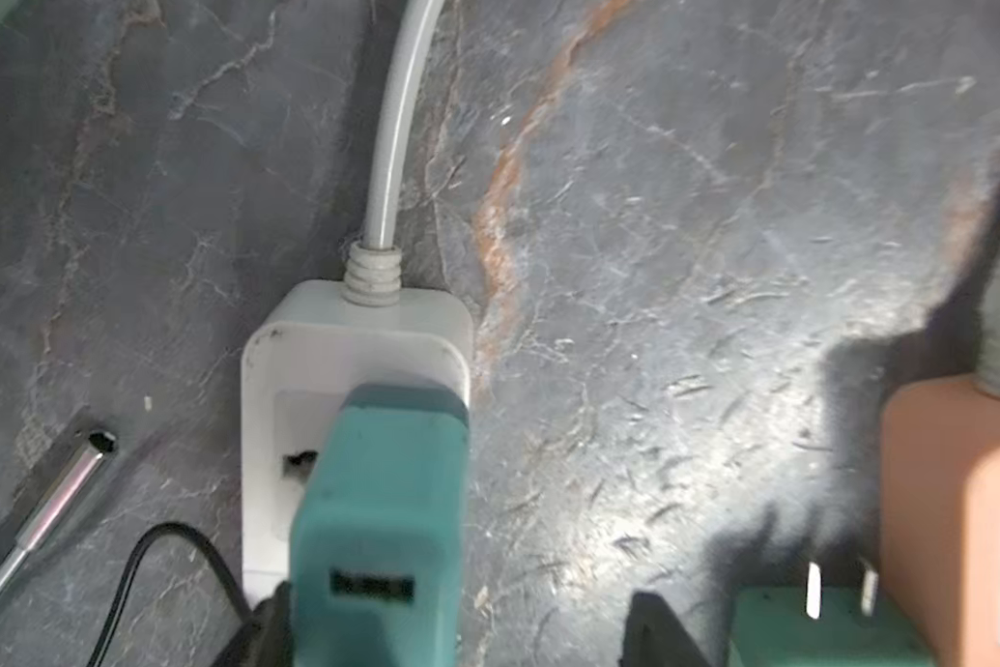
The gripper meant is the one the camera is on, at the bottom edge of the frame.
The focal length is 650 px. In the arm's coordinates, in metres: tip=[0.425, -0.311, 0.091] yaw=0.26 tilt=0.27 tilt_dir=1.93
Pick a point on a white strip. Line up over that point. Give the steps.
White strip: pixel (357, 341)
Spot straight below the gripper: (455, 634)
Error right in the image ≈ -0.021 m
Error up in the image ≈ 0.031 m
Image right, in the arm's axes = (cos(yaw), sin(yaw)) = (cos(0.26), sin(0.26)) = (0.966, 0.257)
Image up, in the arm's axes = (-sin(yaw), cos(yaw)) = (-0.257, 0.966)
Move = error right × image right + error up × image up = -0.021 × (0.966, 0.257) + 0.031 × (-0.257, 0.966) = (-0.028, 0.025) m
Goal = tip + move = (0.425, -0.311) + (-0.028, 0.025) = (0.397, -0.286) m
Length of the move = √((-0.028)² + 0.025²) = 0.038 m
Lined up already (within 0.02 m)? 0.038 ≥ 0.02, so no
